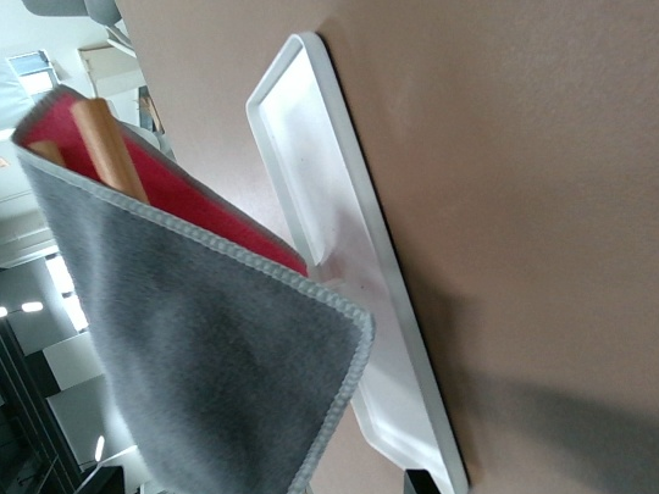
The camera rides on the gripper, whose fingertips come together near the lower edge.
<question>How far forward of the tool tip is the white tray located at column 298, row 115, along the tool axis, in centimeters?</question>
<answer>8.7</answer>
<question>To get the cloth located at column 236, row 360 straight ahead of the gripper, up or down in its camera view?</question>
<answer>up</answer>
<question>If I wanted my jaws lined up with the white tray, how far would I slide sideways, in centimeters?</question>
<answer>right by 1.2</answer>
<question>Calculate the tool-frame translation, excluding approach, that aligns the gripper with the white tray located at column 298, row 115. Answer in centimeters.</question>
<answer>right by 1.2 / up by 14.7</answer>
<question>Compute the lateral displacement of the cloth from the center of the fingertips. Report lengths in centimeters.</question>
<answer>left by 1.4</answer>
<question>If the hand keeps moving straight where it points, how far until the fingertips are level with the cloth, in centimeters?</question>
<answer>3.0</answer>
